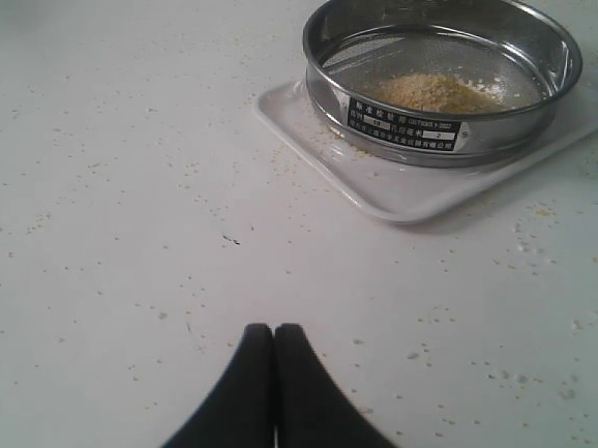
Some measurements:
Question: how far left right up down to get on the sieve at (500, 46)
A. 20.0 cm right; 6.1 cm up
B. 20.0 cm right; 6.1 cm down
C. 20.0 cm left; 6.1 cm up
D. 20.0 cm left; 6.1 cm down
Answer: A.

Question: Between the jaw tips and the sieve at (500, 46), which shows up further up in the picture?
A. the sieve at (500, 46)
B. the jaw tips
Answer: A.

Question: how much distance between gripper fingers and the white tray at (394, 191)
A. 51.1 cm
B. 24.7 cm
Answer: B.

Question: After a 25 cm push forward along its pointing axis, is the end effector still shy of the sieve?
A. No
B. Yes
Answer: B.

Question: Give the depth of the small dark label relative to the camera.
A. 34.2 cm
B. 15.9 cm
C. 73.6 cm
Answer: A.

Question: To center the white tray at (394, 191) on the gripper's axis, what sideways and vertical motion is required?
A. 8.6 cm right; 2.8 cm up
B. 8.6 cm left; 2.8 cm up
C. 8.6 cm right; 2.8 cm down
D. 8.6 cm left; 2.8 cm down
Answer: C.

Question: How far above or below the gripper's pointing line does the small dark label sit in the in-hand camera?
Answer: 1.4 cm up

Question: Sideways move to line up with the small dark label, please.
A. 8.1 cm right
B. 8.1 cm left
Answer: A.

